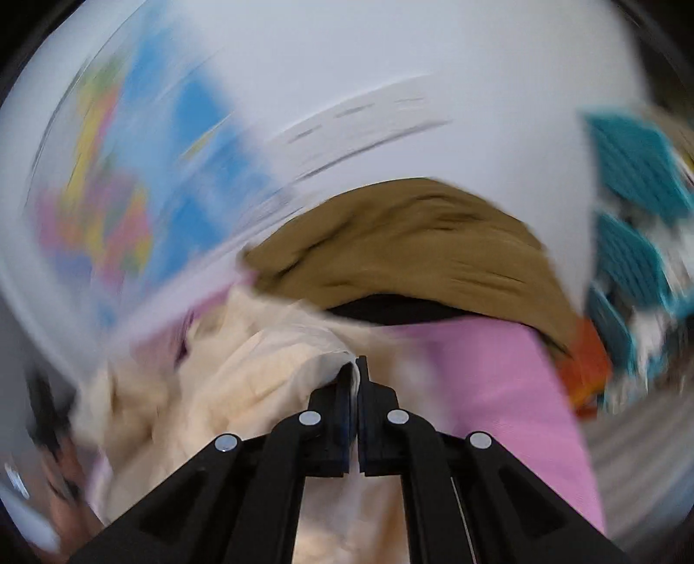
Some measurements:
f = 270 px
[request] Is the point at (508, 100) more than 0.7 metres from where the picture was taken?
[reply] No
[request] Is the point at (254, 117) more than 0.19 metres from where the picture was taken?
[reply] Yes
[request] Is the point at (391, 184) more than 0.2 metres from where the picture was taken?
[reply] Yes
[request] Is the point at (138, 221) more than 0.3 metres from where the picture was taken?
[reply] Yes
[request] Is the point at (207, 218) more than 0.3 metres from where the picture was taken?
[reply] Yes
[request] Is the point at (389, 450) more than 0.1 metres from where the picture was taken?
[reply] No
